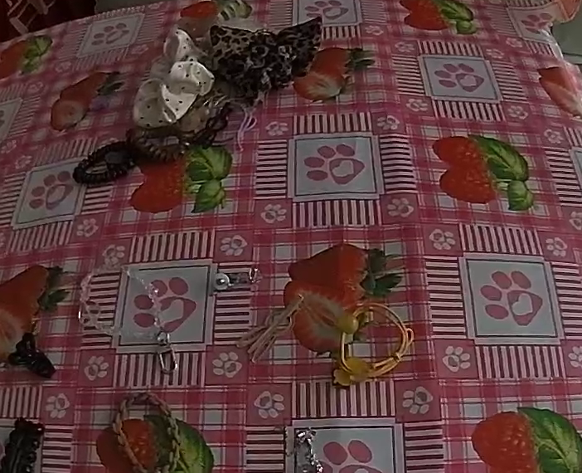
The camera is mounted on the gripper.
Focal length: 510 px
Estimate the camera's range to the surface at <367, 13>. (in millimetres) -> around 536 mm
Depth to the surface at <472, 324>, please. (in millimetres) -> around 332 mm
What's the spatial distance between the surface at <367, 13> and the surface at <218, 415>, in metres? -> around 0.452 m
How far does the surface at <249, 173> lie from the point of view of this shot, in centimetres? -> around 41.8 cm
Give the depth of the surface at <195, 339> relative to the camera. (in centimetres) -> around 34.2 cm
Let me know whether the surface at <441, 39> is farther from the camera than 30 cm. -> yes
